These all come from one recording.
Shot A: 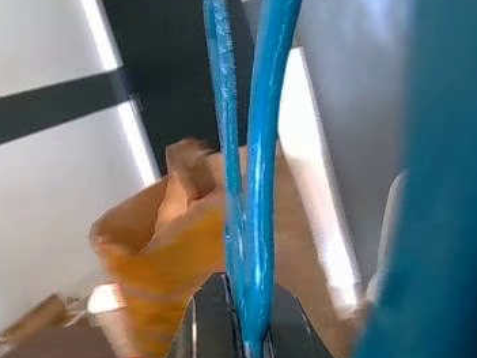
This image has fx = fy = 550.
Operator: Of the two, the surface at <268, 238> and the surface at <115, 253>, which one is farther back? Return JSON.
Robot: {"estimate": "surface at <115, 253>"}
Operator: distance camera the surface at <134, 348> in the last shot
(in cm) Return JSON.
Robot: {"estimate_cm": 47.3}
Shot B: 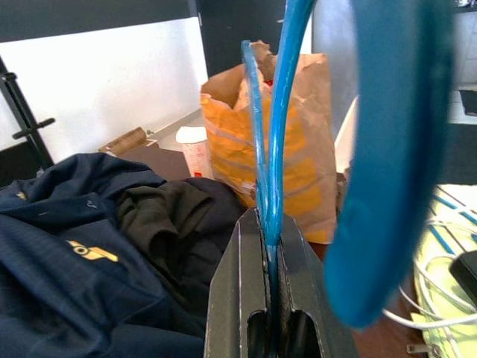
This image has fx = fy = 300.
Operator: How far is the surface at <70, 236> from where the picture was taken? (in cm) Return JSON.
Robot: {"estimate_cm": 29.6}
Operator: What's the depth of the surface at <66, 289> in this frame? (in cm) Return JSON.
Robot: {"estimate_cm": 20.0}
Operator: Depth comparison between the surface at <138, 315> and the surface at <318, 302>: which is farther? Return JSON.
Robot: {"estimate": "surface at <138, 315>"}
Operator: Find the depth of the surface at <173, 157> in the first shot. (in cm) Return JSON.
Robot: {"estimate_cm": 55.2}
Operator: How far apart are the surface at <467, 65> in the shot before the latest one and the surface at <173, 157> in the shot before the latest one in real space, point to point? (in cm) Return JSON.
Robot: {"estimate_cm": 49.2}
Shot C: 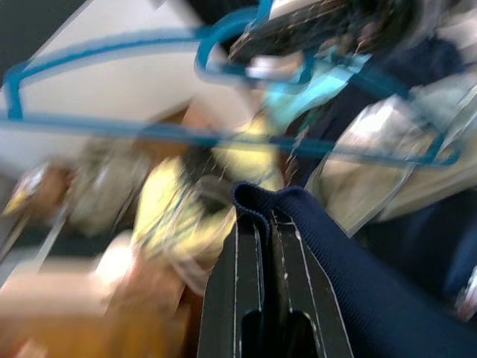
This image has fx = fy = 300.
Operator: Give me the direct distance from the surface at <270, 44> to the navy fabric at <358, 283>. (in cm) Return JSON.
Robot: {"estimate_cm": 13.9}
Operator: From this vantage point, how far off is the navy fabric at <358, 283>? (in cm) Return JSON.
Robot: {"estimate_cm": 9.6}
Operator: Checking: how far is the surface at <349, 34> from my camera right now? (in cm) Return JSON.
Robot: {"estimate_cm": 16.9}
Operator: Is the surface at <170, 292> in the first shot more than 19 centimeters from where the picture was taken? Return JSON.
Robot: {"estimate": true}
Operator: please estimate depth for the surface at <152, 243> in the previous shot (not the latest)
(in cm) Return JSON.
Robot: {"estimate_cm": 28.8}
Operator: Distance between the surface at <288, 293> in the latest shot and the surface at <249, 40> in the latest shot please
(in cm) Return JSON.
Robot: {"estimate_cm": 15.1}
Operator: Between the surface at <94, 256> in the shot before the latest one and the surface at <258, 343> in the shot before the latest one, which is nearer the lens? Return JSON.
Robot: {"estimate": "surface at <258, 343> in the shot before the latest one"}
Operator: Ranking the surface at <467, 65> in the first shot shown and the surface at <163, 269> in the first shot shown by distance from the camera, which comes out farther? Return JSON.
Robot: {"estimate": "surface at <163, 269> in the first shot shown"}
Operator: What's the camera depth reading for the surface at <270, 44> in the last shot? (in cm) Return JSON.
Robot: {"estimate_cm": 17.6}
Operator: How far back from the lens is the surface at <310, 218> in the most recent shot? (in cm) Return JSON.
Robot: {"estimate_cm": 10.8}
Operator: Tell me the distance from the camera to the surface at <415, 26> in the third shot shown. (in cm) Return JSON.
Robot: {"estimate_cm": 15.5}
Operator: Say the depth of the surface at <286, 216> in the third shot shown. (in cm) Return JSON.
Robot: {"estimate_cm": 9.1}
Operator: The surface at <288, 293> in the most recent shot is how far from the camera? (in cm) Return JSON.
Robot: {"estimate_cm": 6.7}
